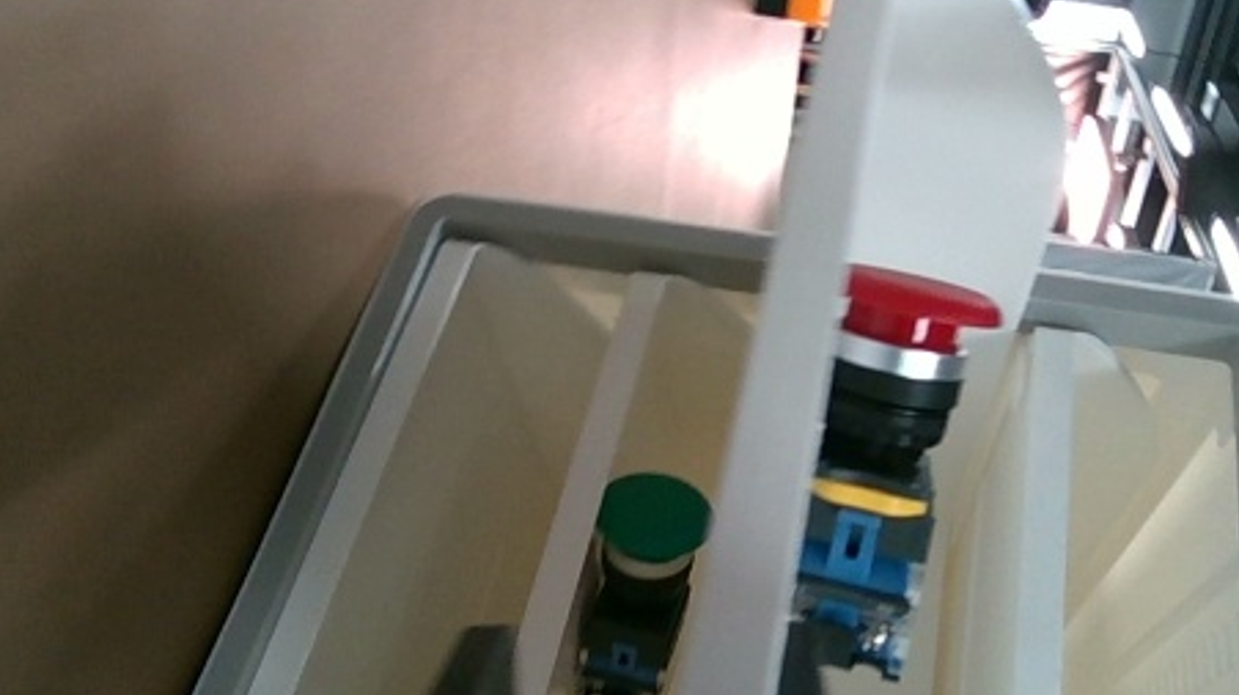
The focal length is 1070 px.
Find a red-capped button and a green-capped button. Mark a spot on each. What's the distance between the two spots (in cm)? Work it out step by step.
Red-capped button: at (899, 309), depth ≈ 21.2 cm
Green-capped button: at (655, 517), depth ≈ 33.5 cm
Difference across the image ≈ 8.8 cm
Depth difference = 33.5 − 21.2 = 12.3 cm
Straight-line distance = √(difference across the image² + depth difference²) = √(8.8² + 12.3²) = 15.1 cm
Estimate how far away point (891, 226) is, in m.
0.225
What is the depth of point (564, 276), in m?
0.373
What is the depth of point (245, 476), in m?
0.295
